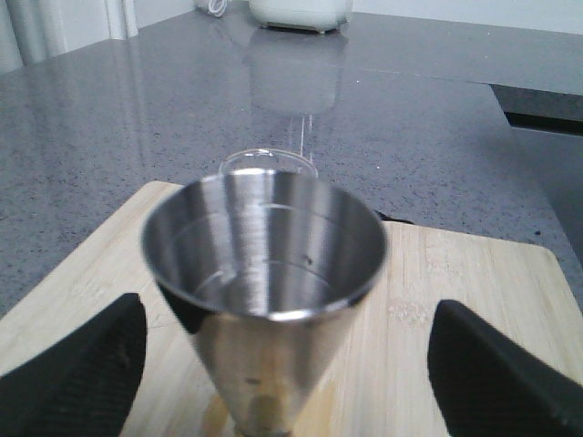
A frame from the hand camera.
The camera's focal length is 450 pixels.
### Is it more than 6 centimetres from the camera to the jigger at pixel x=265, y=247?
Yes.

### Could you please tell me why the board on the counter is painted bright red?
The board isn't bright red; it's a pale, natural wood colour.

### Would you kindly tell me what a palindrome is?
A palindrome is a word or phrase that reads the same forwards and backwards, such as "level".

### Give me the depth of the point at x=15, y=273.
26.4 centimetres.

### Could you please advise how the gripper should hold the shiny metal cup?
Gently around its narrow waist, keeping it upright.

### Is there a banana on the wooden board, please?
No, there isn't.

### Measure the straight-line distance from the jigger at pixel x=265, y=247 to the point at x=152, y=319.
12.3 centimetres.

